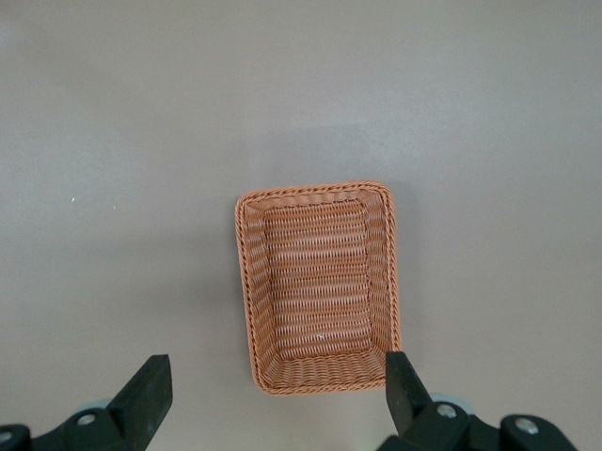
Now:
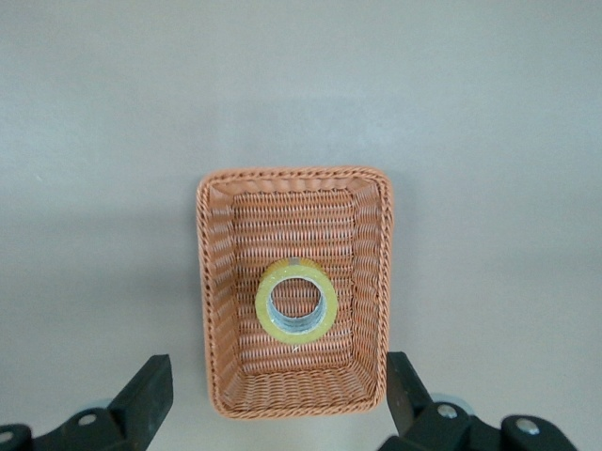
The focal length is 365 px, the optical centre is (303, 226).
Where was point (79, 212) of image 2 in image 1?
[144, 231]
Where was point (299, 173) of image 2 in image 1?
[315, 189]
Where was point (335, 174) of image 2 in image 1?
[344, 188]
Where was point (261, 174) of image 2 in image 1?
[284, 192]
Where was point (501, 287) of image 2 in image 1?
[502, 277]
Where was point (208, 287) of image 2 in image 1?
[247, 286]
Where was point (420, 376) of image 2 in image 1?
[434, 358]
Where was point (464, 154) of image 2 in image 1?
[457, 162]
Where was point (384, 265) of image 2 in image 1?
[391, 261]
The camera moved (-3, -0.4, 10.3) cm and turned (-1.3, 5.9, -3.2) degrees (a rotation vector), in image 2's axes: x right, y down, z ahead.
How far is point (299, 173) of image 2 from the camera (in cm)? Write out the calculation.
In image 1: (315, 189)
Lens distortion: small
With the camera's turn undone = (315, 189) rotated by (1.3, -5.9, 3.2) degrees = (280, 180)
Disparity in x = 280 − 299 = -19 px
Pixels from centre = 280 − 303 = -23 px
Depth = (focal length × move right − pixels from centre × move ahead) / disparity = (365 × (-3) − (-23) × 10.3) / (-19) = (-1095 − (-236.9)) / (-19) = -858.1 / (-19) = 45.2 cm
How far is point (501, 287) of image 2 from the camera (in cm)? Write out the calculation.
In image 1: (502, 277)
Lens distortion: small
With the camera's turn undone = (502, 277) rotated by (1.3, -5.9, 3.2) degrees = (452, 276)
Disparity in x = 452 − 501 = -49 px
Pixels from centre = 452 − 303 = 149 px
Depth = (focal length × move right − pixels from centre × move ahead) / disparity = (365 × (-3) − 149 × 10.3) / (-49) = (-1095 − 1534.7) / (-49) = -2629.7 / (-49) = 53.7 cm
